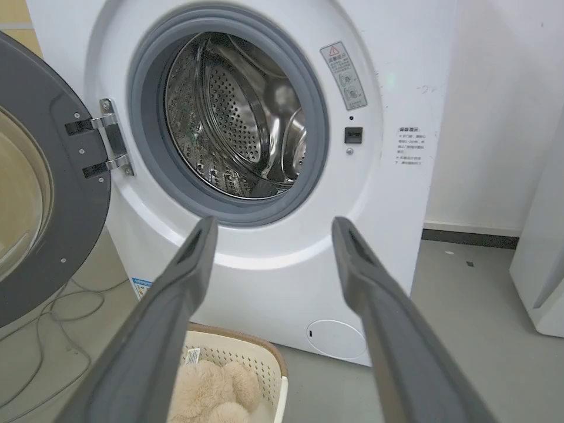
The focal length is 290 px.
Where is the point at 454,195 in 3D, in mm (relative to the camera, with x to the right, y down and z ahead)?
(499, -46, 851)

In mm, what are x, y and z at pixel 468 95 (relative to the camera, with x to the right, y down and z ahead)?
(468, -292, 730)

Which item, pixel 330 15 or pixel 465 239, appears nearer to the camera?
pixel 330 15

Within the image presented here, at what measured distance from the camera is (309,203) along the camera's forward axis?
448 millimetres

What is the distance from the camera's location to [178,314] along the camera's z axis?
0.238 ft

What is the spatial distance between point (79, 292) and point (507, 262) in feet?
4.175

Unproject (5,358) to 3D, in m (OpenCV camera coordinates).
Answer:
(-0.682, 0.363, 0.655)

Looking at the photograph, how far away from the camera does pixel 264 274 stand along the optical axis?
52.3 cm

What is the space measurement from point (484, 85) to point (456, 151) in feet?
0.559

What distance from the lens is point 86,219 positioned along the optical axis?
18.84 inches

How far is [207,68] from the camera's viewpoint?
0.767 metres

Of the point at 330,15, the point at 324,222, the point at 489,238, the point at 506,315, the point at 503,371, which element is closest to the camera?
the point at 330,15

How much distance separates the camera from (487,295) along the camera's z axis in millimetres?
734

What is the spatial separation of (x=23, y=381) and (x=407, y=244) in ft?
2.789

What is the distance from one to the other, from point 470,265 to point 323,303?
22.13 inches

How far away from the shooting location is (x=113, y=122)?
47.8 cm

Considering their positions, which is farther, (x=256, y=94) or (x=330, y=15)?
(x=256, y=94)

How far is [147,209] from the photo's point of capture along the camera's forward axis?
558 millimetres

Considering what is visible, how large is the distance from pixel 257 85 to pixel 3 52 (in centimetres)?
51.9

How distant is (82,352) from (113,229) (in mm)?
331

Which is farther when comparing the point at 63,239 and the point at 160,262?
the point at 160,262

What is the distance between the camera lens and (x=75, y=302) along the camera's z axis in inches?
32.07

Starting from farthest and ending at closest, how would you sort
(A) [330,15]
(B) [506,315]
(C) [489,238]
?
(C) [489,238] > (B) [506,315] > (A) [330,15]
